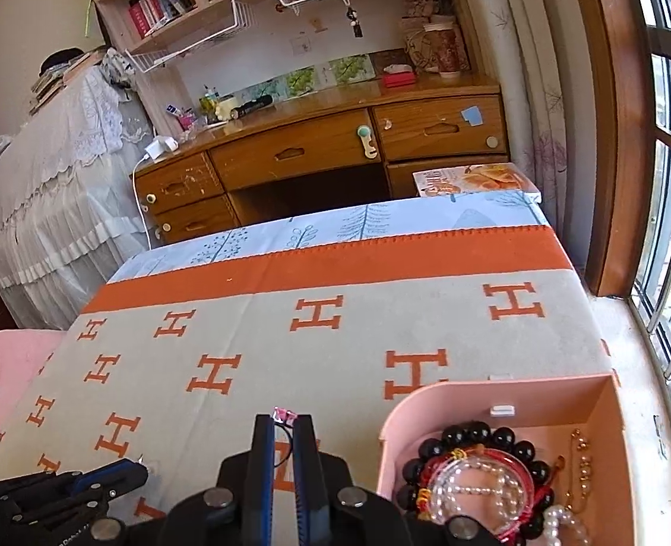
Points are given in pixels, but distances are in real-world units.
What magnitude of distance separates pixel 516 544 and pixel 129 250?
141.0 cm

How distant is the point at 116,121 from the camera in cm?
112.6

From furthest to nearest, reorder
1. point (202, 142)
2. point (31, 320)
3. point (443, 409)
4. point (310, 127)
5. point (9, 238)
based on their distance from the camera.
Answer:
point (31, 320)
point (9, 238)
point (202, 142)
point (310, 127)
point (443, 409)

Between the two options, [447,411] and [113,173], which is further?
[113,173]

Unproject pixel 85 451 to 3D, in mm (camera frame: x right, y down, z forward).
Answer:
(-234, 163, 251)

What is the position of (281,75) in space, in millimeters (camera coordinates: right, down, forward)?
(-187, -819, 1330)

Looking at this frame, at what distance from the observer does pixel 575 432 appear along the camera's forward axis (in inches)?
6.79

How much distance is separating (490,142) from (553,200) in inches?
9.09

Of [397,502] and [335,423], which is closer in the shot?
[397,502]

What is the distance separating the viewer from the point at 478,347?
0.828ft

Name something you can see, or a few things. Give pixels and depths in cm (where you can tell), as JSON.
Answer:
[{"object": "pink stone", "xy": [284, 416]}, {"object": "pink jewelry box", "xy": [506, 391], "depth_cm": 17.3}, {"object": "black bead bracelet", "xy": [477, 441]}]

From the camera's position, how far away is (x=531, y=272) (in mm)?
301

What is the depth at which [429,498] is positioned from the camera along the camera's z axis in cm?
15.6

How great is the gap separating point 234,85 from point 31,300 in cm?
152.9

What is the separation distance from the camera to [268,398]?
0.262 metres

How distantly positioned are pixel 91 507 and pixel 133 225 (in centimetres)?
130.0

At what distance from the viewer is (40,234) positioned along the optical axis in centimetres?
123.3

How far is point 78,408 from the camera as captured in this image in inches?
11.95
